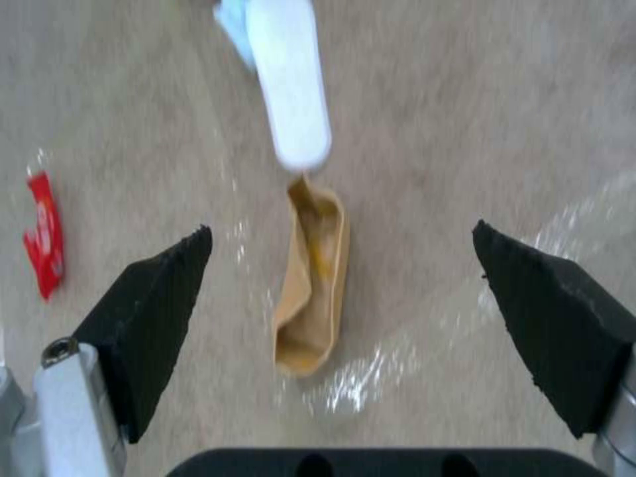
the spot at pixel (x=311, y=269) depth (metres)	0.415
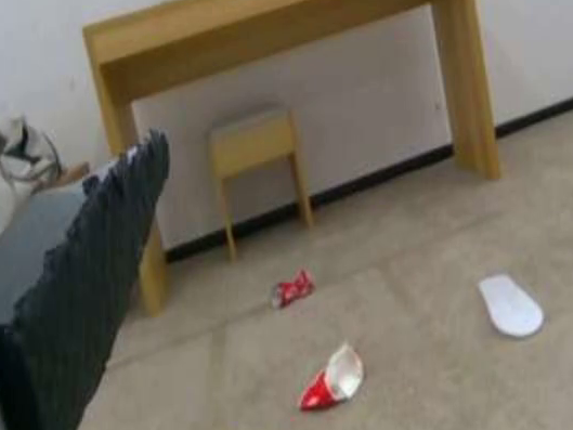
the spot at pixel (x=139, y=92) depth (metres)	2.154
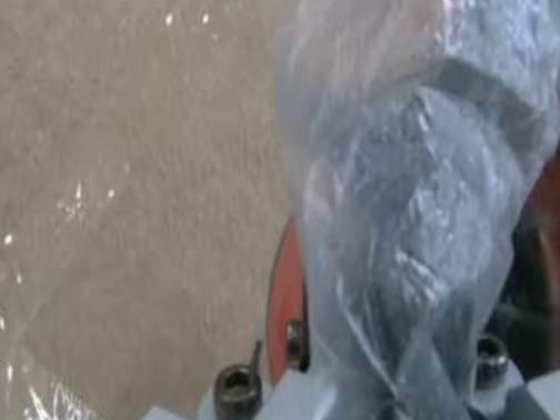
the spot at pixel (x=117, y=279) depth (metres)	0.419
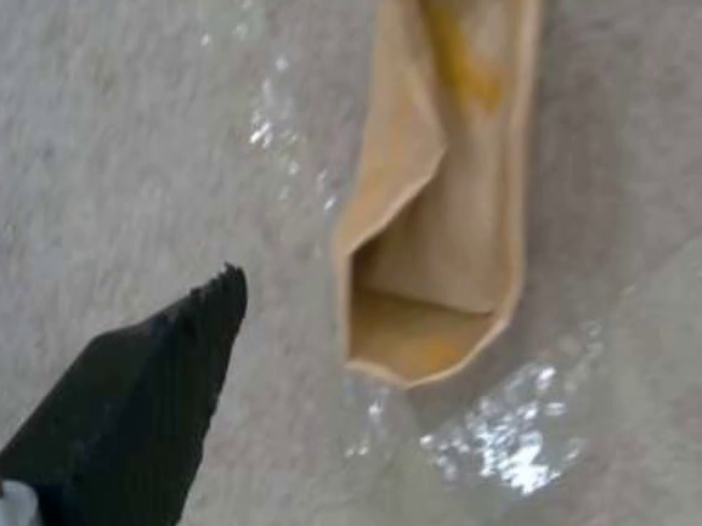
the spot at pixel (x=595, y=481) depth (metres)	0.254
